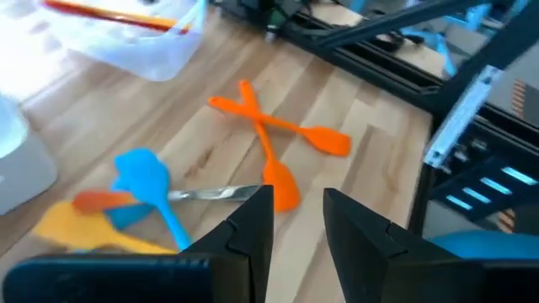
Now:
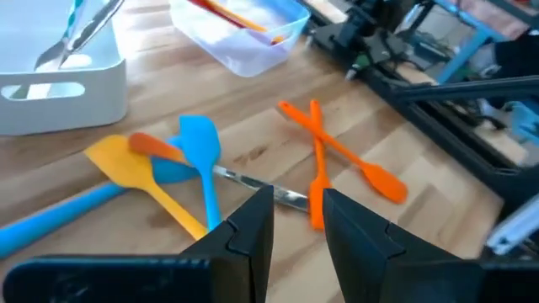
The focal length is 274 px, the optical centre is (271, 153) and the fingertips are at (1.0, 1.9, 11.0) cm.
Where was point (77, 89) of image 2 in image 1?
out of view
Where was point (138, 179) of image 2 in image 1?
[100, 237]
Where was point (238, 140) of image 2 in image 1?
[182, 154]
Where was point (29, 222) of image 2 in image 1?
out of view
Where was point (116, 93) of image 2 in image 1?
[39, 163]
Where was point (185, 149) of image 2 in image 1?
[133, 189]
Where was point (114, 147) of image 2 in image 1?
[62, 217]
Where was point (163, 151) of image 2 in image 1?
[112, 201]
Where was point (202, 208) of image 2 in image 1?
[170, 238]
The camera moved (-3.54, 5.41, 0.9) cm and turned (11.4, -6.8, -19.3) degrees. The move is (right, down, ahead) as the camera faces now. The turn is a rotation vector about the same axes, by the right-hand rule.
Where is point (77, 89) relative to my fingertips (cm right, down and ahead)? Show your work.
In image 1: out of view, so can't triangulate
Depth: about 26.1 cm
Right of the camera: about -18.7 cm
Down from the camera: about -6.2 cm
Offset = (right, down, depth) - fingertips = (-18.7, -6.2, 26.1) - (1.0, 1.9, 11.0) = (-19.7, -8.1, 15.1) cm
Between the fingers? no
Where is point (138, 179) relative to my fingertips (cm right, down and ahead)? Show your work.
In image 1: (100, 237)
Lens distortion: small
With the camera's turn undone = (100, 237) rotated by (-11.4, 6.8, 19.3) degrees = (107, 234)
Parallax in y = 234 - 179 = 55 px
Pixels from centre = 234 - 153 = 81 px
Depth = (focal length * move down - pixels from centre * move ahead) / parallax = (274 * 5.41 - 81 * 0.9) / 55 = (1482.34 - 72.9) / 55 = 1409.44 / 55 = 25.6 cm
Right of the camera = (x - centre x) * depth / focal length = (138 - 271) * 25.6 / 274 = -12.4 cm
Down from the camera = (y - centre y) * depth / focal length = (179 - 153) * 25.6 / 274 = 2.4 cm
Offset = (right, down, depth) - fingertips = (-12.4, 2.4, 25.6) - (1.0, 1.9, 11.0) = (-13.4, 0.5, 14.6) cm
Between the fingers? no
